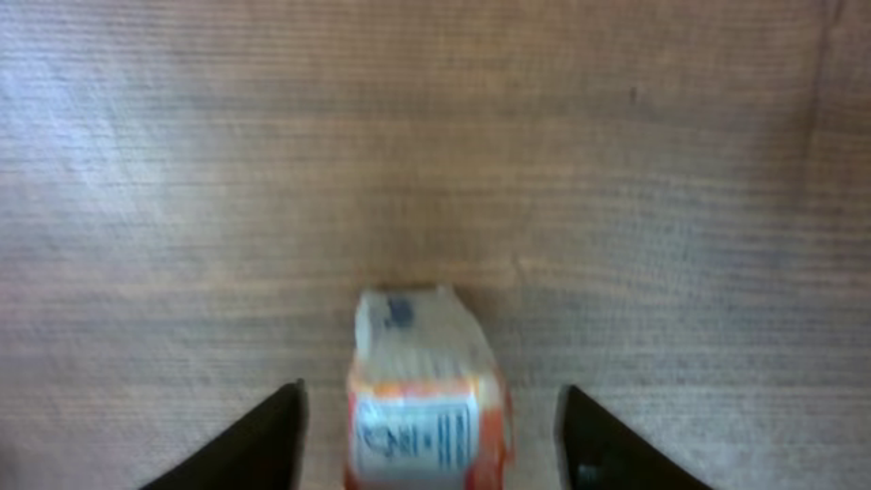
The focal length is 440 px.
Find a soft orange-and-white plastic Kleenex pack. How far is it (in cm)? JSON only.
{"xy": [428, 392], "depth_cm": 7.0}
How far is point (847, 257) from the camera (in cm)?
12.3
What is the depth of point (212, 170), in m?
0.11
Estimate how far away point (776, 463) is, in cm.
13.3
